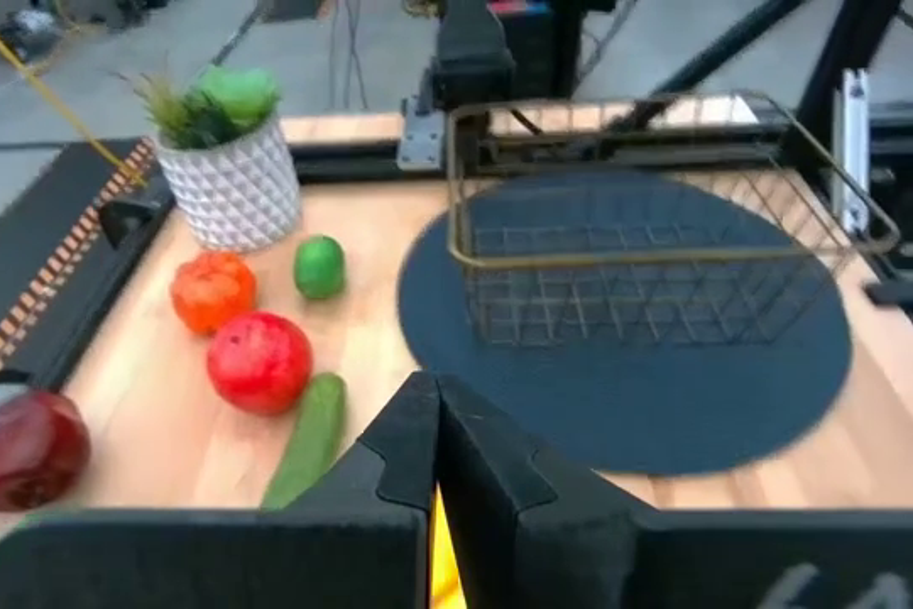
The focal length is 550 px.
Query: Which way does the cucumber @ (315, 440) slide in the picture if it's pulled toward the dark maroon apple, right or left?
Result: left
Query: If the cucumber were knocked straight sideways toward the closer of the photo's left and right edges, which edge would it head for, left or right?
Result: left
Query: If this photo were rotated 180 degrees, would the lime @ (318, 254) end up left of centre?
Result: no
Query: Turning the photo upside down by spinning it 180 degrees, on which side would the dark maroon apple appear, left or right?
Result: right
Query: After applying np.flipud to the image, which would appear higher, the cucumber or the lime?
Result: the cucumber
